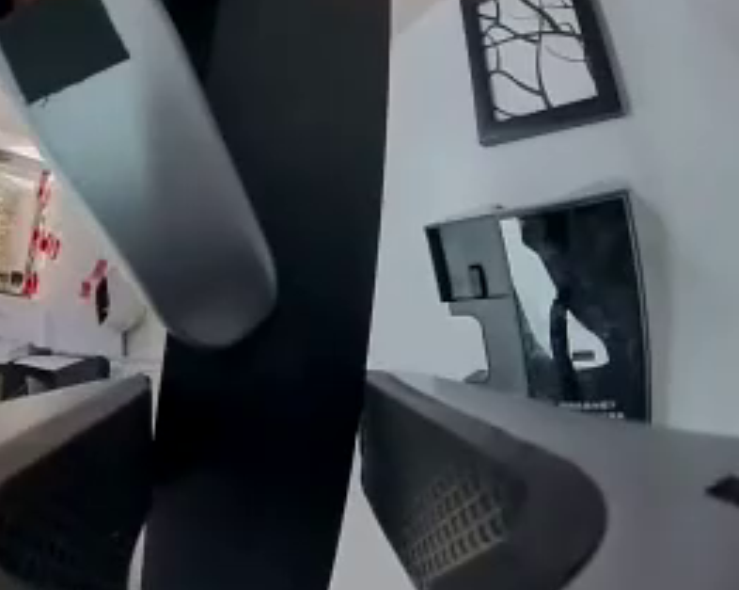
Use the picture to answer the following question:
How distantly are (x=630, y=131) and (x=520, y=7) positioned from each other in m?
0.144

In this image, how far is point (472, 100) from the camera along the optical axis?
1.139 feet

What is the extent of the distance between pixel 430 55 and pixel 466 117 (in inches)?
3.09

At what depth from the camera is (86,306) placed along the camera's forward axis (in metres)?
1.793

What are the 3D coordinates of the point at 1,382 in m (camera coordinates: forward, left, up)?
(1.243, 1.314, -0.413)

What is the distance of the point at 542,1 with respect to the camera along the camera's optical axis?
1.005 ft

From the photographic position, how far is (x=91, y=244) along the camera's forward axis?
175.1cm

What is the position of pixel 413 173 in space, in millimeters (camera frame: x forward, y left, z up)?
(379, -42, 107)

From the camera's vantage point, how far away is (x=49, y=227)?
171.3cm

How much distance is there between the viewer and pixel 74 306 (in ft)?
5.721

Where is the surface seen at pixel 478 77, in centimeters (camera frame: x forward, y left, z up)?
(33.9, -10.1, 17.9)

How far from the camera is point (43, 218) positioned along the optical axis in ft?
5.857

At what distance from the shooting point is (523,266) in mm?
248

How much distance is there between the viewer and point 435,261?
0.277 m

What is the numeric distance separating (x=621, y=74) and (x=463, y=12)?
0.154 metres
